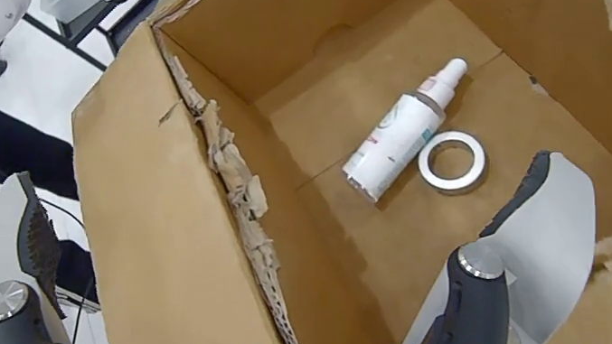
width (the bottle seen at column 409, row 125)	39 mm
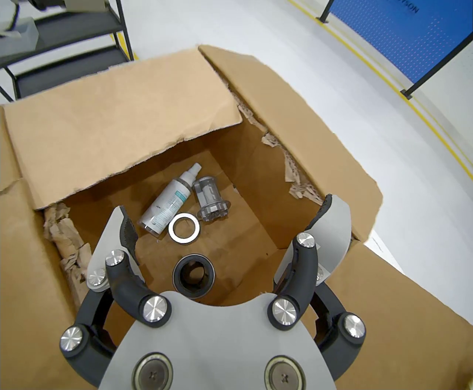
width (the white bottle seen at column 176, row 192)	38 mm
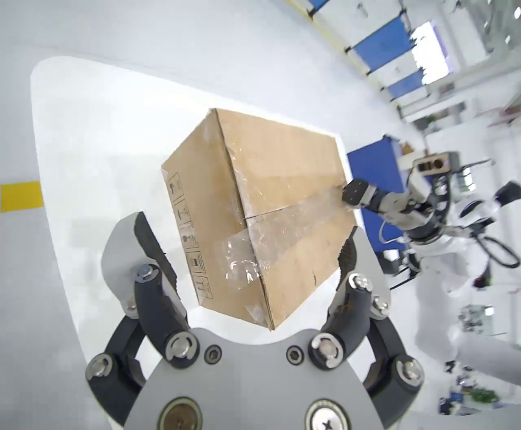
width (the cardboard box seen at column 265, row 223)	302 mm
